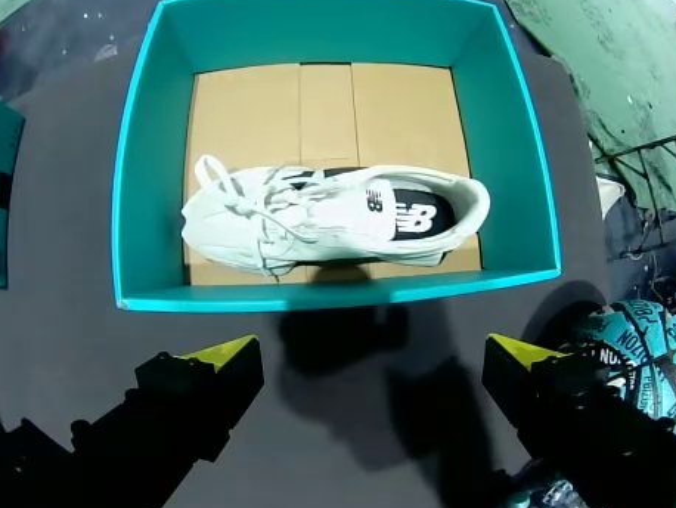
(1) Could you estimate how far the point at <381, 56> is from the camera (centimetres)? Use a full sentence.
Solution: The range from the camera to the point at <381, 56> is 34.2 centimeters.
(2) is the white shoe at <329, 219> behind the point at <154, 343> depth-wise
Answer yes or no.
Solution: No
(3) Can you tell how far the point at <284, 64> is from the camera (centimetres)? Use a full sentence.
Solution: From the lens, the point at <284, 64> is about 34.7 centimeters away.
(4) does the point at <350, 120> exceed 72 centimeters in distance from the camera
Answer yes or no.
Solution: No
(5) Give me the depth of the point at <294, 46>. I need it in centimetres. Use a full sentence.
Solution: Measured from the camera, the point at <294, 46> is 31.5 centimeters away.
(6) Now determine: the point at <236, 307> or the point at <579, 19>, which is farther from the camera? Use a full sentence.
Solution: Of the point at <236, 307> and the point at <579, 19>, the one farther from the camera is the point at <579, 19>.
